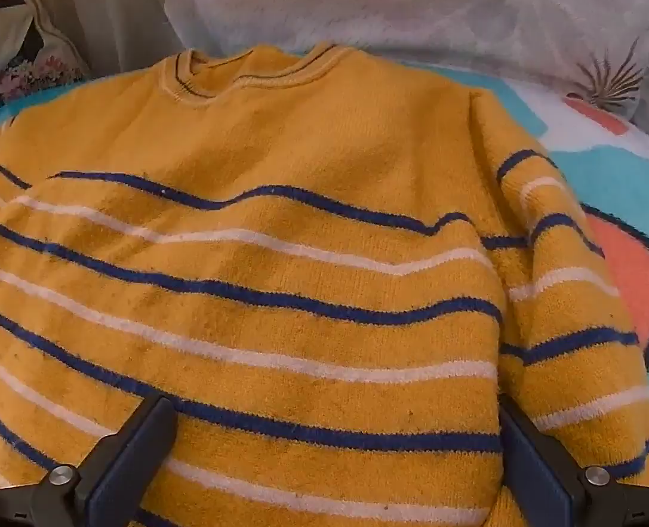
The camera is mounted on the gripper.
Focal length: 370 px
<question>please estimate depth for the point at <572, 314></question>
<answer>91 mm</answer>
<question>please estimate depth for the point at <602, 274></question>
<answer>99 mm</answer>
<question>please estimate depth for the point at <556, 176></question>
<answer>120 mm</answer>
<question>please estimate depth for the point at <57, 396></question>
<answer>103 mm</answer>
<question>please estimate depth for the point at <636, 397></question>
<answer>69 mm</answer>
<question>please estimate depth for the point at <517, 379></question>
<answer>101 mm</answer>
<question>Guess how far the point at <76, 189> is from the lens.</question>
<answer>154 mm</answer>
